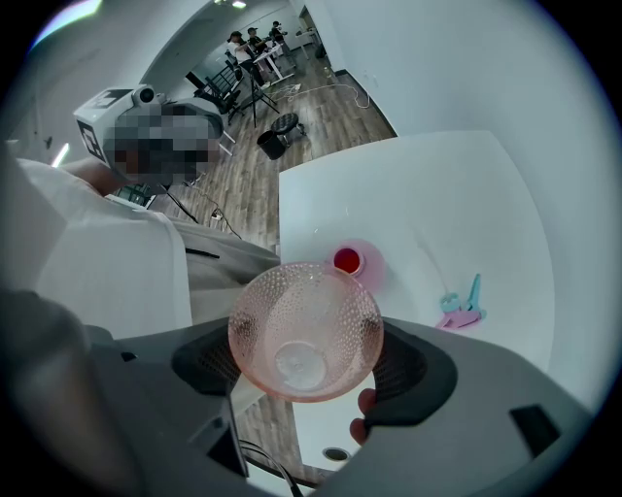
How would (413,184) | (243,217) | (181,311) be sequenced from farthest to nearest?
1. (243,217)
2. (413,184)
3. (181,311)

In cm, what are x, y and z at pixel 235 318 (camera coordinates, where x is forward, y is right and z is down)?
(6.4, -3.6, 3.4)

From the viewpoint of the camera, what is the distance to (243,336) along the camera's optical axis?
0.06 metres

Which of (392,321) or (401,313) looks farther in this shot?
(401,313)

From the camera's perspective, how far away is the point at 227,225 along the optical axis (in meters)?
1.66

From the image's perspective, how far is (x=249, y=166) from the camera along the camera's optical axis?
1.77 meters

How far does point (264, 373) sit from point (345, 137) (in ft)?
5.77

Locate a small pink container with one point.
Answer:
[351,259]

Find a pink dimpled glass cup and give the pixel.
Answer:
(304, 327)

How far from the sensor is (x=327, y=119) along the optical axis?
143.3 cm

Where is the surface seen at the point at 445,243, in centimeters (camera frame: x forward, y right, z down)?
(20.8, 24.4, -1.0)

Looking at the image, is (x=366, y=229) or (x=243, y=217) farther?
(x=243, y=217)

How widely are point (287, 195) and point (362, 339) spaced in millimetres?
360

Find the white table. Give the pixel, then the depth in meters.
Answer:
(429,193), 0.234 meters

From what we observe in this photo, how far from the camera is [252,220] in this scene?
1.51 m

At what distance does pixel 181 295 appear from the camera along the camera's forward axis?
0.448 ft

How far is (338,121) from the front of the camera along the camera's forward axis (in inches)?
53.58

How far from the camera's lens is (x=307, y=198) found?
340 millimetres

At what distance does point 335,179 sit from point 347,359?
341 millimetres

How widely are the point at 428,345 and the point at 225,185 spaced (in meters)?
2.43
